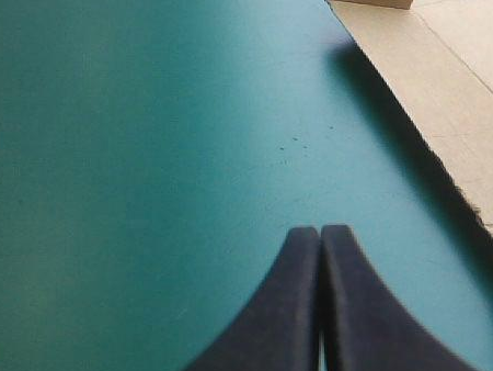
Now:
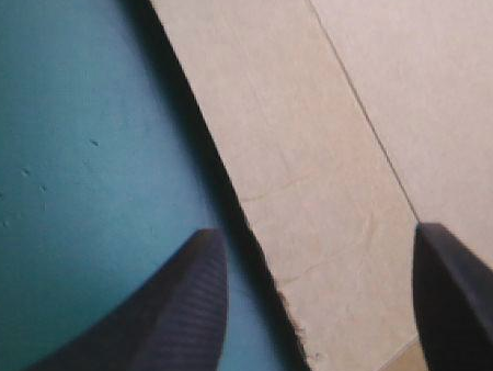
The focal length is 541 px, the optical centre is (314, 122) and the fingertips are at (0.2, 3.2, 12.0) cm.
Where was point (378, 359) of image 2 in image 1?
out of view
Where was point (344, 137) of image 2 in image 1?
out of view
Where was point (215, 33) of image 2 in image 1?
[398, 62]
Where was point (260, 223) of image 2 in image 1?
[438, 148]
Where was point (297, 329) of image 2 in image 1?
[474, 207]
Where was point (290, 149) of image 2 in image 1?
[455, 119]
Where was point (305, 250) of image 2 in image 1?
[473, 169]
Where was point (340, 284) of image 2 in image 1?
out of view
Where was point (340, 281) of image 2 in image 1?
out of view
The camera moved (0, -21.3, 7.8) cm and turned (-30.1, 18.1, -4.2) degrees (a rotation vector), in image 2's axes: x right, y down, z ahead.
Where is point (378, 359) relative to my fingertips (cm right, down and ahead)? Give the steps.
Same point in image 1: out of view, so can't triangulate
Estimated depth ≈ 25.9 cm
Right of the camera ≈ 3.0 cm
Down from the camera ≈ 11.2 cm
From the fingertips = (right, down, depth) - fingertips = (3.0, 11.2, 25.9) - (0.2, 3.2, 12.0) = (2.8, 8.0, 13.9) cm
If I closed now, would that point be between the fingertips? no
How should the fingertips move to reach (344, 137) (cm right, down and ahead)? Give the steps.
Same point in image 1: out of view, so can't triangulate
Estimated depth ≈ 29.3 cm
Right of the camera = (x - centre x) · depth / focal length = (344 - 314) · 29.3 / 541 = 1.6 cm
Down from the camera = (y - centre y) · depth / focal length = (137 - 122) · 29.3 / 541 = 0.8 cm
From the fingertips = (right, down, depth) - fingertips = (1.6, 0.8, 29.3) - (0.2, 3.2, 12.0) = (1.4, -2.4, 17.3) cm
If I closed now, would that point be between the fingertips? no
